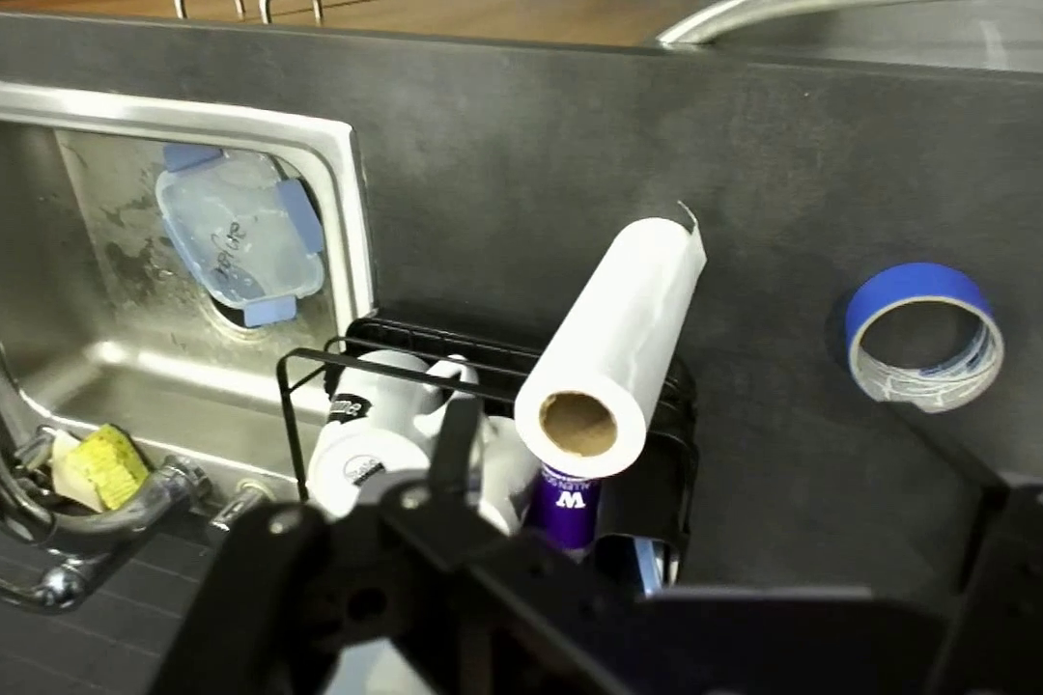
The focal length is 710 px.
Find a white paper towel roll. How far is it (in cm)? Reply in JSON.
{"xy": [587, 397], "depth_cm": 35.8}
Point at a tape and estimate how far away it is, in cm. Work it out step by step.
Position in the image: (939, 387)
Edge pixels: (917, 262), (932, 412)
Size in pixels = sqrt((932 - 917)^2 + (412 - 262)^2) = 151 px
True size ≈ 9.6 cm
Distance = focal length * true size / size in pixels = 710 * 9.6 / 151 = 45.1 cm
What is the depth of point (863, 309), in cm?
44.8
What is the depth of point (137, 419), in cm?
85.1
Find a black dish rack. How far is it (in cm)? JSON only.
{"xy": [647, 493], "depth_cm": 47.0}
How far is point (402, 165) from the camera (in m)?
0.54
